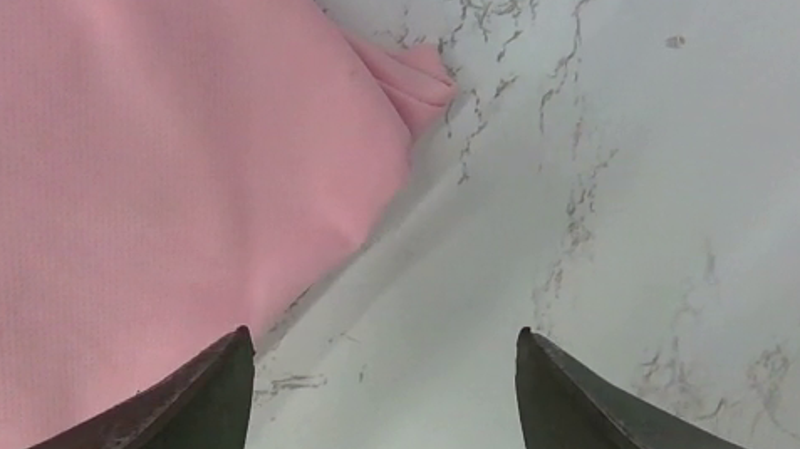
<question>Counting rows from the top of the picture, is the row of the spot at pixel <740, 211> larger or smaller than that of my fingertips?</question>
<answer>The row number is smaller for the spot at pixel <740, 211>.</answer>
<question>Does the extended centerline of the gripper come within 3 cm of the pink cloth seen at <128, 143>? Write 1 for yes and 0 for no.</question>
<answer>0</answer>
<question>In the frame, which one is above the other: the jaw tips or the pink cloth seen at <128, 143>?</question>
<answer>In the frame, the pink cloth seen at <128, 143> is above the jaw tips.</answer>
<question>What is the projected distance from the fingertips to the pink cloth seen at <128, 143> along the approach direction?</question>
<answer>Looks like 0.062 m.</answer>
